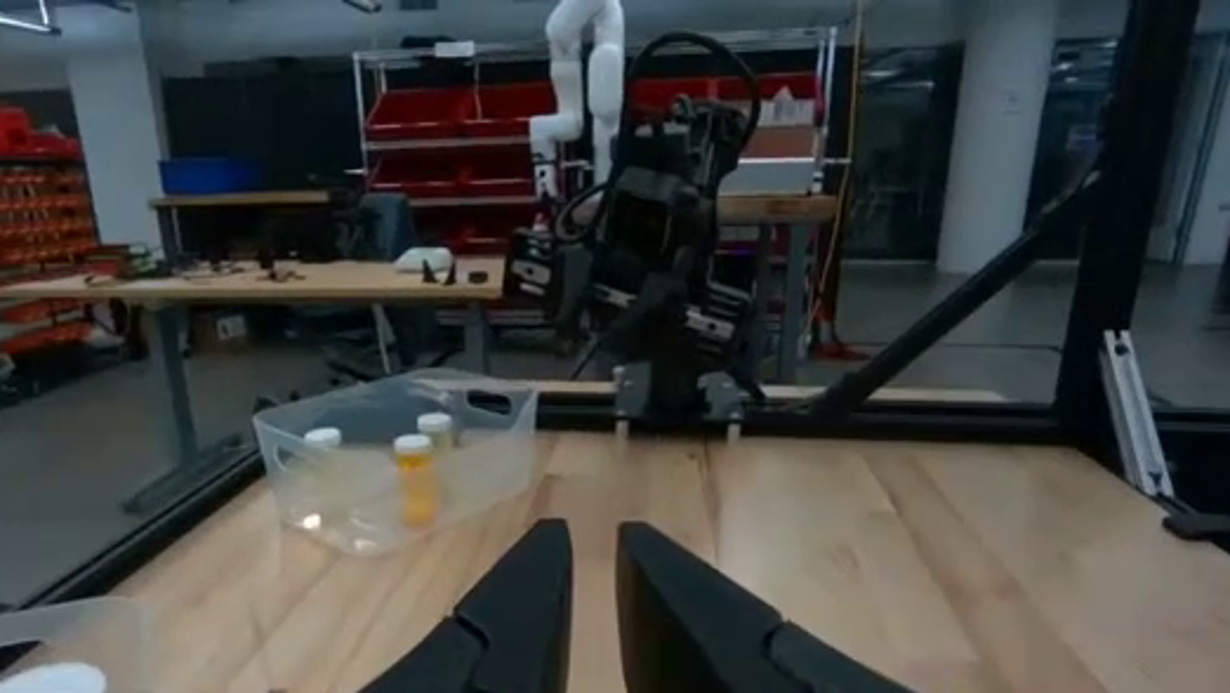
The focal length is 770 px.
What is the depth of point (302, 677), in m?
0.399
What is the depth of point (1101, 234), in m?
0.636
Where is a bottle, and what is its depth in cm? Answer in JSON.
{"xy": [413, 446], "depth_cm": 54.8}
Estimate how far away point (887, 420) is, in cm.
71.8
